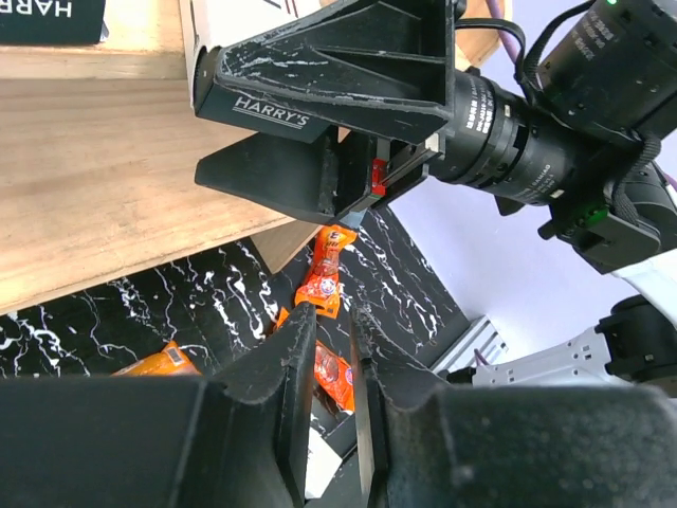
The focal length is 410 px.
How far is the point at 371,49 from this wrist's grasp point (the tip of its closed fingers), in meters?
0.100

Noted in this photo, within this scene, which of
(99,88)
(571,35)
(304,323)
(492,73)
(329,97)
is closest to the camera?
(304,323)

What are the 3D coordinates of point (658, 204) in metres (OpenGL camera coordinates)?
(0.183, 0.031, -0.234)

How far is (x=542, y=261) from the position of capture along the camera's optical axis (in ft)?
2.633

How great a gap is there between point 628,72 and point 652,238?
10.3 cm

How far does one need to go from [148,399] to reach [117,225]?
35.7 cm

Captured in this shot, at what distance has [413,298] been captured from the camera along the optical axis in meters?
0.824

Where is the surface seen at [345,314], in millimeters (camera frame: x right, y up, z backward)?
(9, -98, -711)

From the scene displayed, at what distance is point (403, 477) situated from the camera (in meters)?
0.061

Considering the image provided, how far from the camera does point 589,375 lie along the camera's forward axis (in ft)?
1.467

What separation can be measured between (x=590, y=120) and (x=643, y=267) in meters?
0.143

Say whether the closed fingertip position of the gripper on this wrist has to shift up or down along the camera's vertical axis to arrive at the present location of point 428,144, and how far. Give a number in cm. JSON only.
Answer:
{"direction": "up", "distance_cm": 6.8}

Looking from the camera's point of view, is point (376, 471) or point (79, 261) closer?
point (376, 471)

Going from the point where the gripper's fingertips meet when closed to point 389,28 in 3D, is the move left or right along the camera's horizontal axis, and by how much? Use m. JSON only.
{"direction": "right", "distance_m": 0.021}

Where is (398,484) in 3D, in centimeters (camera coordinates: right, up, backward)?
(0.9, -3.6, -6.5)

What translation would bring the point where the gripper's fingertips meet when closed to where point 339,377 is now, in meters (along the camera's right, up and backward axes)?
(0.000, -0.159, -0.466)

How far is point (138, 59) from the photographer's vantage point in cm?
16.0

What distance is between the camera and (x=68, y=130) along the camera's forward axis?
0.359 m

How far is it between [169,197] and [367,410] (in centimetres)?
34.4

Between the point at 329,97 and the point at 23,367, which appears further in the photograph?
the point at 23,367

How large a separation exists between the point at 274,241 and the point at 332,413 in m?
0.273

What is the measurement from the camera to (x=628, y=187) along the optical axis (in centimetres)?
23.6

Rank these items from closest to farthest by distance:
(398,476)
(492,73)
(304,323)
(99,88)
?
1. (398,476)
2. (304,323)
3. (99,88)
4. (492,73)

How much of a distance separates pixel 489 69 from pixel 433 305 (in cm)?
45.7

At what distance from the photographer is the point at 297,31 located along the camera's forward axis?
146 mm

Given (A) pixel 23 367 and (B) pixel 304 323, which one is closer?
(B) pixel 304 323

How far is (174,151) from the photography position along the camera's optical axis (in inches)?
16.10
